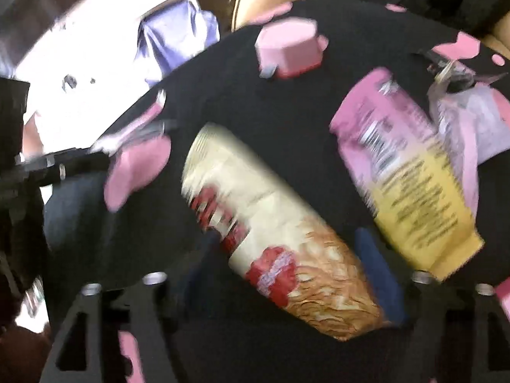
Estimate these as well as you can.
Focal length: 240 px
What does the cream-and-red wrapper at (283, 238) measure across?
0.049 metres
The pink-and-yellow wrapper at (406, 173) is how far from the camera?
0.111 metres
